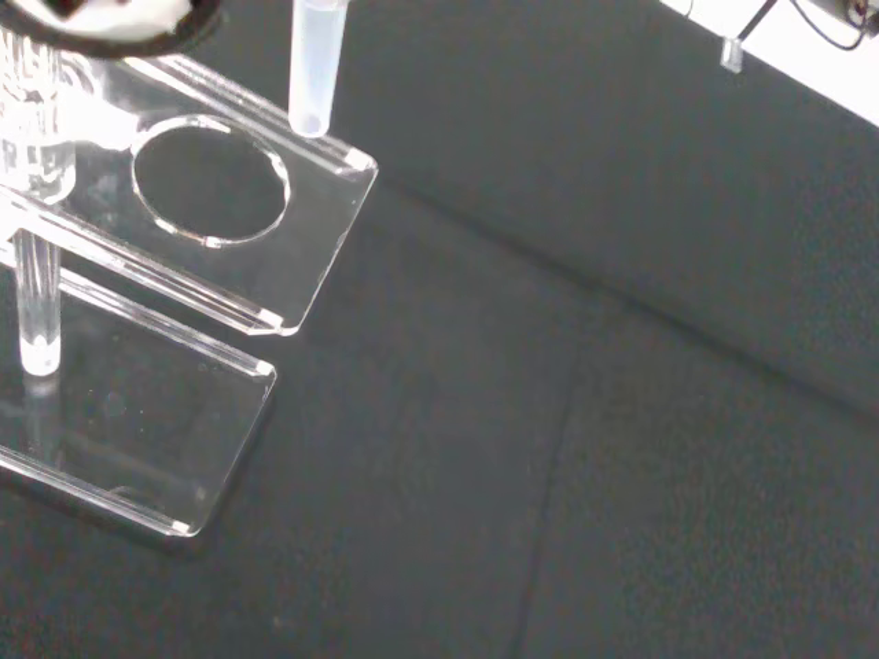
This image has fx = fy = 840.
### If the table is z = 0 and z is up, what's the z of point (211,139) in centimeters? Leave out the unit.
19.2

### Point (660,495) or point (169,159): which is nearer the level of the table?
point (660,495)

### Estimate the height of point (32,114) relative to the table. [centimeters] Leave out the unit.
19.2

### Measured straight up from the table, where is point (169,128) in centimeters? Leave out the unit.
19.1

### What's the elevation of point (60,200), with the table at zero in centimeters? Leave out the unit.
18.4

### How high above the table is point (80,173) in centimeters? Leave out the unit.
18.7

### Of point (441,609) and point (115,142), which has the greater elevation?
point (115,142)

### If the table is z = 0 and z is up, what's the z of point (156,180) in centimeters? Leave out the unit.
18.8

